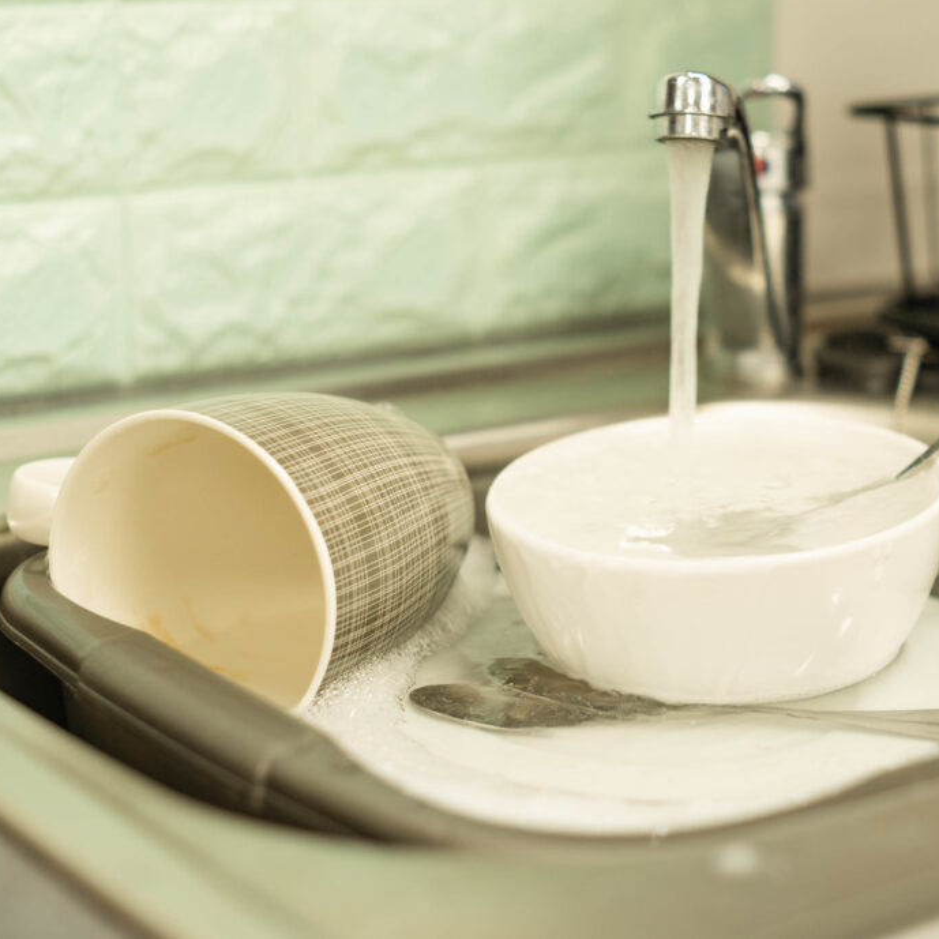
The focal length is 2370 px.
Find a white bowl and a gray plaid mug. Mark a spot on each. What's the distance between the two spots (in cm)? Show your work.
White bowl: pixel (721, 593), depth ≈ 66.2 cm
Gray plaid mug: pixel (256, 532), depth ≈ 77.4 cm
Offset across the image ≈ 14.8 cm
Depth offset = 77.4 - 66.2 = 11.2 cm
Total distance = √(offset across the image² + depth offset²) = √(14.8² + 11.2²) = 18.6 cm
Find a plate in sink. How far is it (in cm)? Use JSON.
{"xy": [660, 747], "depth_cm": 68.8}
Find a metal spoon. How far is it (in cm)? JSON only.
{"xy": [559, 712], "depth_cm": 70.8}
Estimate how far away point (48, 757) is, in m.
0.599
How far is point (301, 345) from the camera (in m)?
0.944
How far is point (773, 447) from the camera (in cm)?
78.6
